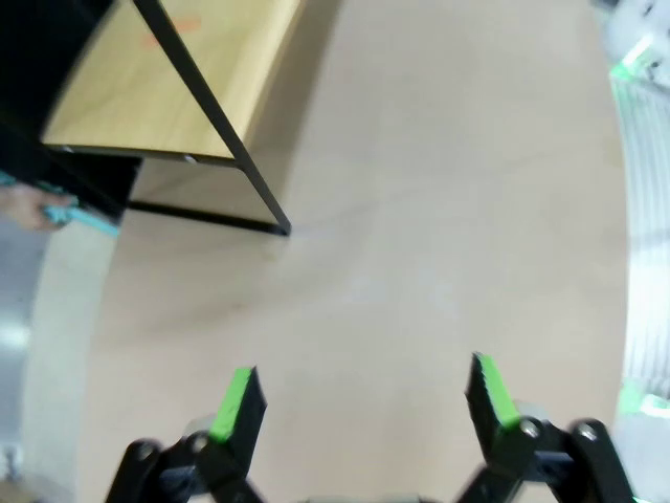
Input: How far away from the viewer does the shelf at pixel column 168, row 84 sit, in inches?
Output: It's about 9.4 in away.
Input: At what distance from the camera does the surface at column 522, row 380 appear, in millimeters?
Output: About 334 mm from the camera.
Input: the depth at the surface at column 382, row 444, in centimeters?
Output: The surface at column 382, row 444 sits about 32.8 cm away.
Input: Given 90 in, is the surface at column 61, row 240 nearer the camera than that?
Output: yes
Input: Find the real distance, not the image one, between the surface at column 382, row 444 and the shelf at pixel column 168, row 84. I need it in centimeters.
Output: About 35.6 cm apart.
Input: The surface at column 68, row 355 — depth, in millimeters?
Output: Around 1274 mm.
